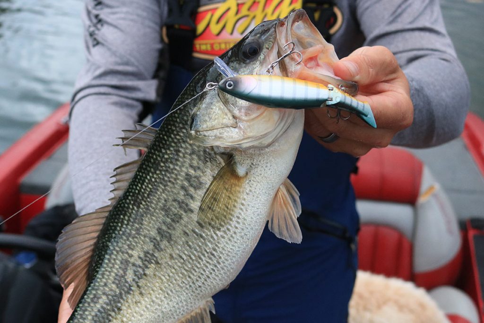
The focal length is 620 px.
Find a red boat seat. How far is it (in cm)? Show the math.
Location: (405, 220)
Opposite edges: (373, 150), (435, 285)
Span in the image = sqrt((435 - 373)^2 + (285 - 150)^2) = 149 px
Physical span ≈ 35.1 cm
Distance from the camera = focal length * physical span / span in the image = 620 * 35.1 / 149 = 146.1 cm
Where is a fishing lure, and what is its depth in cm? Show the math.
Location: (293, 94)
Opposite edges: (219, 82), (370, 107)
Span in the image = sqrt((370 - 219)^2 + (107 - 82)^2) = 153 px
Physical span ≈ 13.7 cm
Distance from the camera = focal length * physical span / span in the image = 620 * 13.7 / 153 = 55.5 cm
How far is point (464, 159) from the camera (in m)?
1.813
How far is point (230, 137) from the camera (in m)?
0.622
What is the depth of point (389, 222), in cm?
145.5
